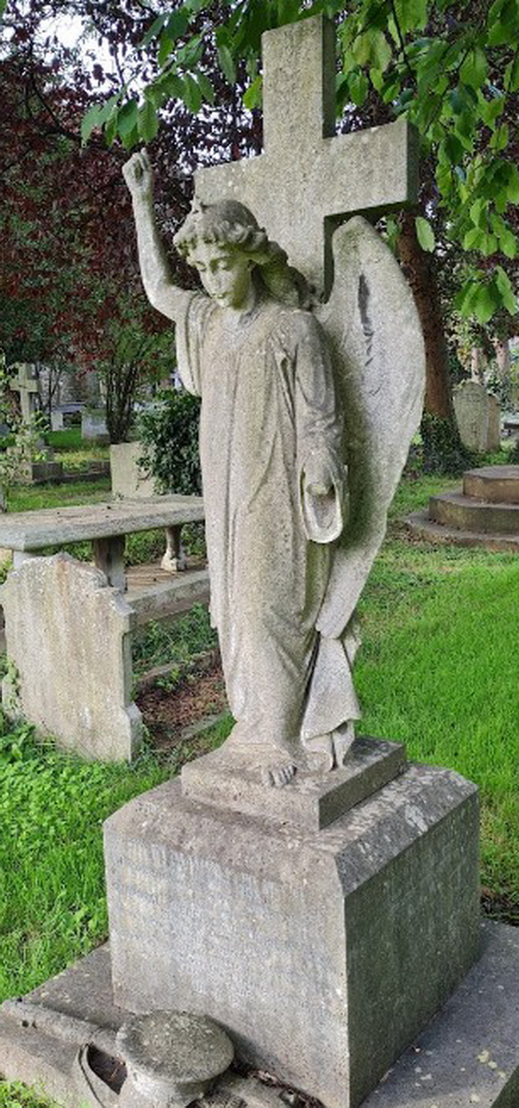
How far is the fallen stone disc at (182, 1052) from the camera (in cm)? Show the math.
Endpoints: (117, 1035), (233, 1059)
Real span ≈ 27.7 cm
Span in pixels = √((233 − 117)² + (1059 − 1035)²) = 118 px
Focal length ≈ 980 px
Depth = focal length × real span / span in pixels = 980 × 27.7 / 118 = 230.1 cm
